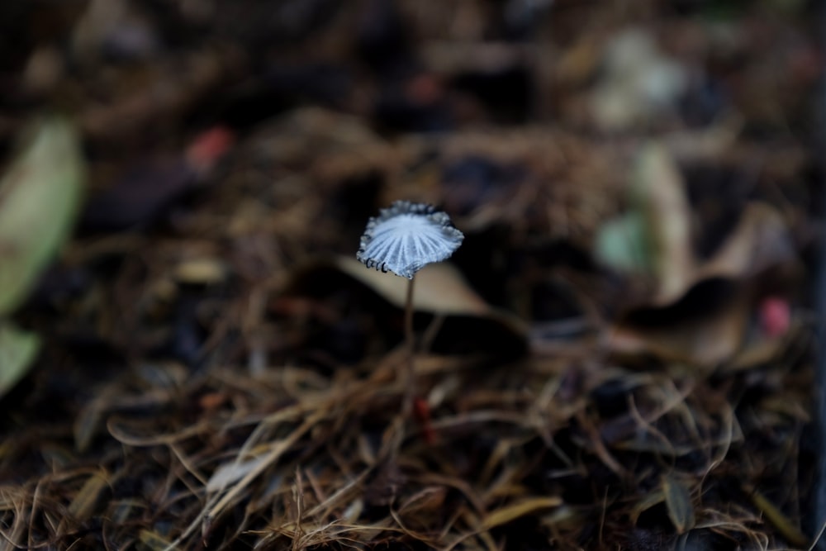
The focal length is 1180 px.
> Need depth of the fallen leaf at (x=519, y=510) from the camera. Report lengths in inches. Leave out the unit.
6.6
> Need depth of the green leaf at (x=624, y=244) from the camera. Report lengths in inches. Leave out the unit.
8.3
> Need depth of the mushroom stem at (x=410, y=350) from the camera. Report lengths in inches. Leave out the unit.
6.8
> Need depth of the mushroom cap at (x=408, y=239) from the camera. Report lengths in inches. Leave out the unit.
6.3
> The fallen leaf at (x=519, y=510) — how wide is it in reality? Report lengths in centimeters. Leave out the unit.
0.2
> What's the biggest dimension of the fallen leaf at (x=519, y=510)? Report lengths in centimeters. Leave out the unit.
1.2
